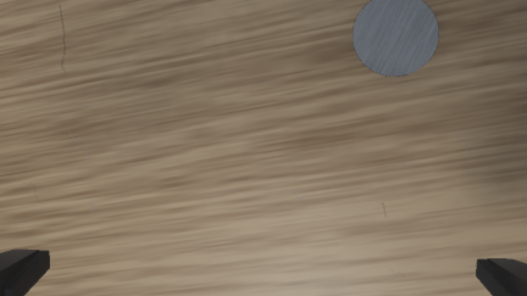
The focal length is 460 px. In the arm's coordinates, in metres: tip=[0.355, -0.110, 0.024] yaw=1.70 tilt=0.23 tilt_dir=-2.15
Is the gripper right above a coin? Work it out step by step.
Coin: at (395, 34)
Where the gripper would land: (283, 226)
Error right in the picture ≈ 0.032 m
Error up in the picture ≈ 0.059 m
Picture right, in the arm's axes = (cos(yaw), sin(yaw)) = (cos(1.70), sin(1.70)) = (-0.129, 0.992)
Picture up, in the arm's axes = (-sin(yaw), cos(yaw)) = (-0.992, -0.129)
Move = error right × picture right + error up × picture up = 0.032 × (-0.129, 0.992) + 0.059 × (-0.992, -0.129) = (-0.063, 0.024) m
Goal = tip + move = (0.355, -0.110) + (-0.063, 0.024) = (0.292, -0.086) m
Distance to move = √((-0.063)² + 0.024²) = 0.067 m
Lined up (within 0.02 m)? 0.067 ≥ 0.02, so no
